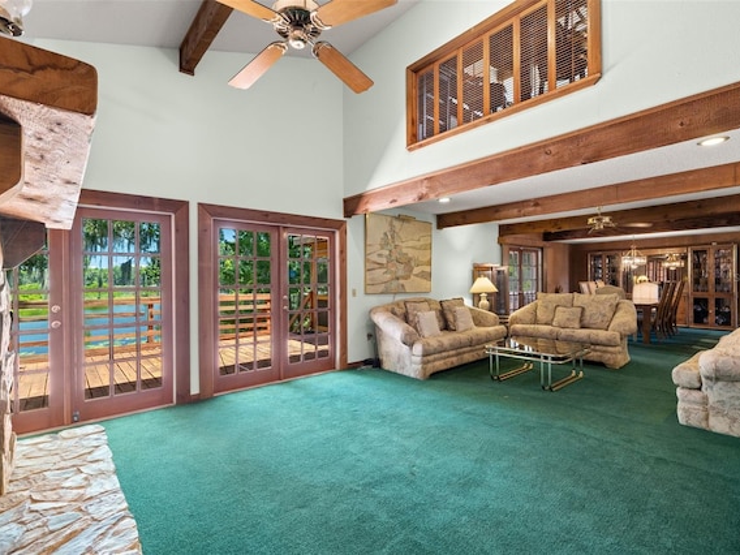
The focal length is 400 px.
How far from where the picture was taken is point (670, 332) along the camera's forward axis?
26.2 feet

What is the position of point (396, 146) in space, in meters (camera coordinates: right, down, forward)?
(0.30, -1.47, 4.45)

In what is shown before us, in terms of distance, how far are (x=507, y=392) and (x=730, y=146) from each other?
2.75m

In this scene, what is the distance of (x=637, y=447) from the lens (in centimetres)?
282

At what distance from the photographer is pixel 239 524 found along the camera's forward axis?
197 cm

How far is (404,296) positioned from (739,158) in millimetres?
3868

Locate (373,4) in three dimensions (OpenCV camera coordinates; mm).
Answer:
(16, -1517, 2205)

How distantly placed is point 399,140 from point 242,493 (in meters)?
3.66

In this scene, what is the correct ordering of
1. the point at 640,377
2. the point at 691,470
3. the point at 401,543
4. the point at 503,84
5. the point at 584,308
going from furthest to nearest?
the point at 584,308, the point at 640,377, the point at 503,84, the point at 691,470, the point at 401,543

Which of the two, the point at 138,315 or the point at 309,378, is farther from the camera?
the point at 309,378

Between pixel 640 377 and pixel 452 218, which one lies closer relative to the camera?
pixel 640 377

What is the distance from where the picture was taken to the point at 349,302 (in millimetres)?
5246

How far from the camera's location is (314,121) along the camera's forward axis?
4.95 metres

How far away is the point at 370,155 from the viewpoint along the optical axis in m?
4.79

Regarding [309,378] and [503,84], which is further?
[309,378]

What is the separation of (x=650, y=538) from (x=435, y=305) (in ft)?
13.2

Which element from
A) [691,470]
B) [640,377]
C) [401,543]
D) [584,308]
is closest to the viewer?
[401,543]

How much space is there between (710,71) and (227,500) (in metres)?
3.80

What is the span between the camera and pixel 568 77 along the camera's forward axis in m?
3.10

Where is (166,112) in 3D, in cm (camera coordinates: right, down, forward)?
(-198, -160, 382)

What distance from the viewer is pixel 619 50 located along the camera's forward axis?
9.17ft

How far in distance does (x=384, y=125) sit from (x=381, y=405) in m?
3.09

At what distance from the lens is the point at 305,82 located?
15.9 feet
